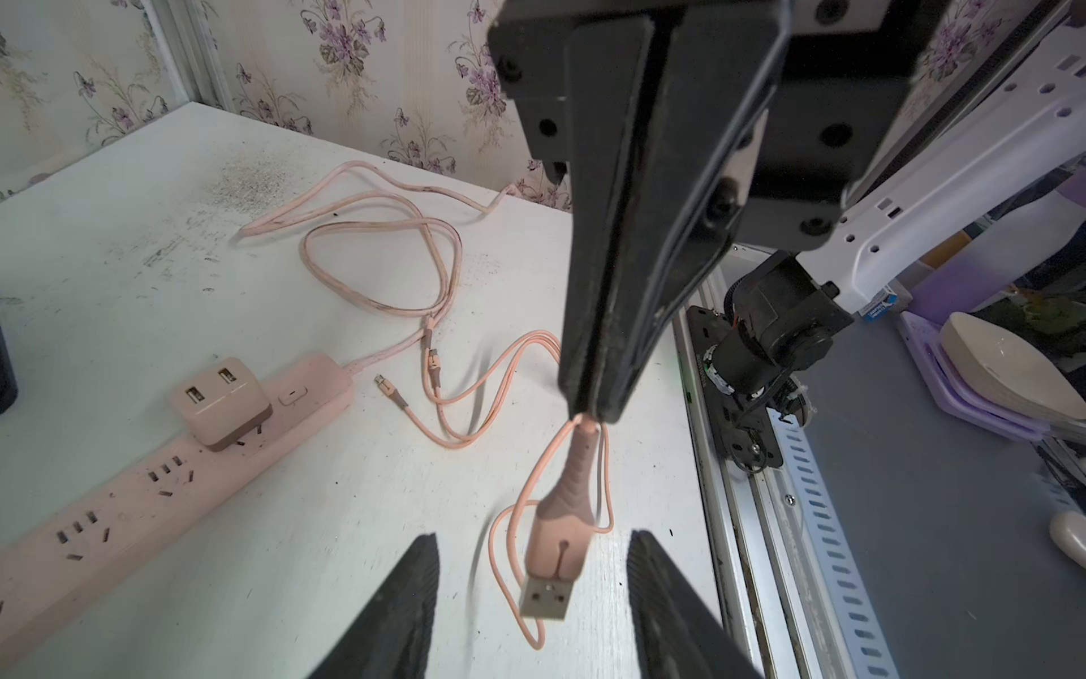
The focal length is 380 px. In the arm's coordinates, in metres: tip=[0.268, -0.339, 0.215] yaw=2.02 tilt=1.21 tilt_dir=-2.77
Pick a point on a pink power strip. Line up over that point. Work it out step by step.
Pink power strip: at (103, 536)
Going straight down, the gripper lands at: (537, 550)
Offset right in the picture ≈ -0.217 m
Offset up in the picture ≈ 0.039 m
Picture right, in the arm's axes = (cos(yaw), sin(yaw)) = (cos(2.02), sin(2.02)) = (-0.434, 0.901)
Picture up, in the arm's axes = (-sin(yaw), cos(yaw)) = (-0.901, -0.434)
Move = offset right × picture right + offset up × picture up = -0.217 × (-0.434, 0.901) + 0.039 × (-0.901, -0.434) = (0.059, -0.212) m
New position = tip + move = (0.268, -0.339) + (0.059, -0.212) = (0.327, -0.551) m
Distance to move = √(0.059² + (-0.212)²) = 0.220 m
Lined up before moving (within 0.02 m)? 0.220 ≥ 0.02, so no
